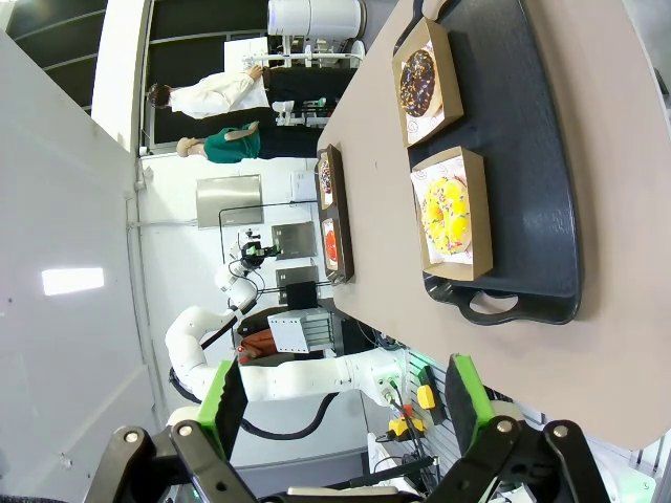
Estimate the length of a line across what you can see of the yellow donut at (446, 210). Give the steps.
Real span ≈ 9.1 cm
Opposite edges: (444, 177), (448, 253)
Span in the image = √((448 − 444)² + (253 − 177)²) = 76 px
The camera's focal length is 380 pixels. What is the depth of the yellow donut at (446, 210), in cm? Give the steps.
Distance = focal length × real span / span in the image = 380 × 9.1 / 76 = 45.5 cm
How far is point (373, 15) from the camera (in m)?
2.747
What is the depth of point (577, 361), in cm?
28.5
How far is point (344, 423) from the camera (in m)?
4.551
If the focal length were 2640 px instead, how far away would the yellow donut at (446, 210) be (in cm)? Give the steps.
Distance = focal length × real span / span in the image = 2640 × 9.1 / 76 = 316.1 cm
